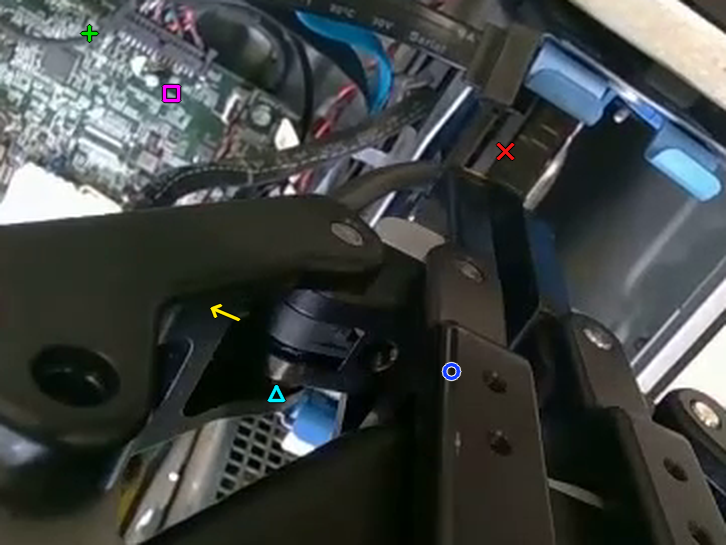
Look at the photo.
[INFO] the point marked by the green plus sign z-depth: 11.6 inches
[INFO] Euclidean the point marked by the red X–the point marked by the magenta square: 6.9 inches
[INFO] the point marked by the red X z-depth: 6.8 inches
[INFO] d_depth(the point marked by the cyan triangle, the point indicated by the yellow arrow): 0.8 inches
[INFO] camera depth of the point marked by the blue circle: 3.8 inches
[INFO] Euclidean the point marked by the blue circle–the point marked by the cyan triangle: 1.3 inches
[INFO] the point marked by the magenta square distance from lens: 12.2 inches
